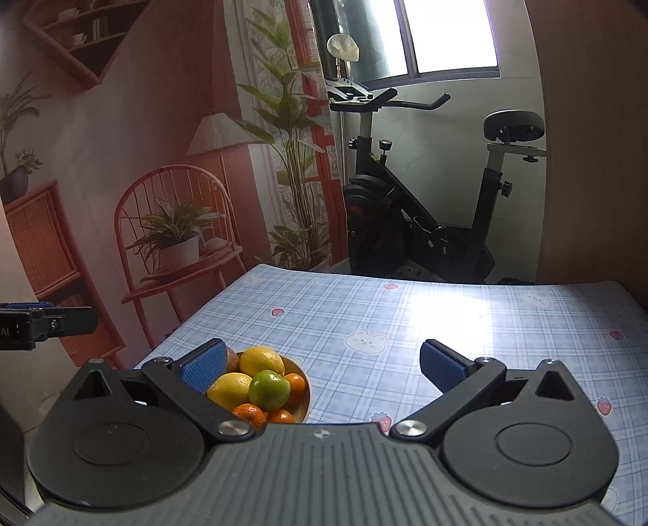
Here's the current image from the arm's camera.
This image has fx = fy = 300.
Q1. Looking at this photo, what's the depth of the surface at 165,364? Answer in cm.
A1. 8.3

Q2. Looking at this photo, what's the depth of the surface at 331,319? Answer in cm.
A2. 51.3

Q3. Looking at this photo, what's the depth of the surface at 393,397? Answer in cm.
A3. 34.0

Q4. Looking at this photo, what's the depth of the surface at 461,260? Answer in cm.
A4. 105.1

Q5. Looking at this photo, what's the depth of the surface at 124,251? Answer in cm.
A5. 78.4

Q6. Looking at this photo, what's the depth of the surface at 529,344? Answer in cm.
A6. 35.6

